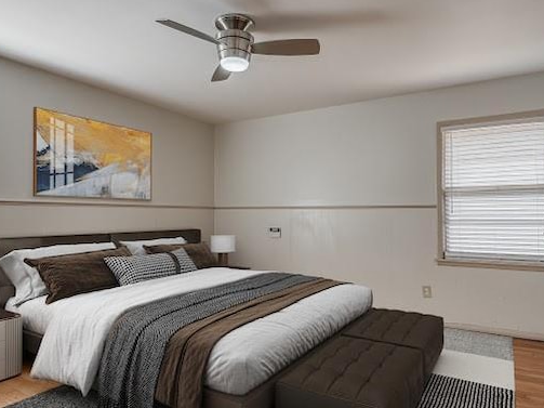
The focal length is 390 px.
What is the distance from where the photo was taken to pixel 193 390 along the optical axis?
2.06m

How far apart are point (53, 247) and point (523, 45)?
4.40 metres

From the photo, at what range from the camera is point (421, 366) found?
2445 mm

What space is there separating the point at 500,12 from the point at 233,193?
3.97 metres

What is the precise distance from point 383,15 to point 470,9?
0.57 metres

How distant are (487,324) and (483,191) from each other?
4.51ft

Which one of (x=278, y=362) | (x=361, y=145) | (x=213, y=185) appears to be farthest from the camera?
(x=213, y=185)

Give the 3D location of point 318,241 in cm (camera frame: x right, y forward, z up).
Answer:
(61, 507, -49)

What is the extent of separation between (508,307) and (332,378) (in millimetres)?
2755

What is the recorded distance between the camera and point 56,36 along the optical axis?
3.04 m

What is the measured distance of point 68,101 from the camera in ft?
13.0

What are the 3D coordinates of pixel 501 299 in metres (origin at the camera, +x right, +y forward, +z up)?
(2.33, 3.93, -0.96)

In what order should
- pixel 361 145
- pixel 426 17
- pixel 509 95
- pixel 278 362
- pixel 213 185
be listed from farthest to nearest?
pixel 213 185, pixel 361 145, pixel 509 95, pixel 426 17, pixel 278 362

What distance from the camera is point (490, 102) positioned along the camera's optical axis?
4.01 meters

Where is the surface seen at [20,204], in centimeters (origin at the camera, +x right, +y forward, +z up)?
(-226, 359, 0)

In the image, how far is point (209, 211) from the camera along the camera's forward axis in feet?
19.2

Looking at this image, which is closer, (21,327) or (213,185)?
(21,327)

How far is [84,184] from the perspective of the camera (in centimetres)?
412

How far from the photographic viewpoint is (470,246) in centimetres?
414

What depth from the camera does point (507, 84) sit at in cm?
393

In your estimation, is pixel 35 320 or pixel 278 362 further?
pixel 35 320

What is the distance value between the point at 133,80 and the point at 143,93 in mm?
421

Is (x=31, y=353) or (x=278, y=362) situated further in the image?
(x=31, y=353)
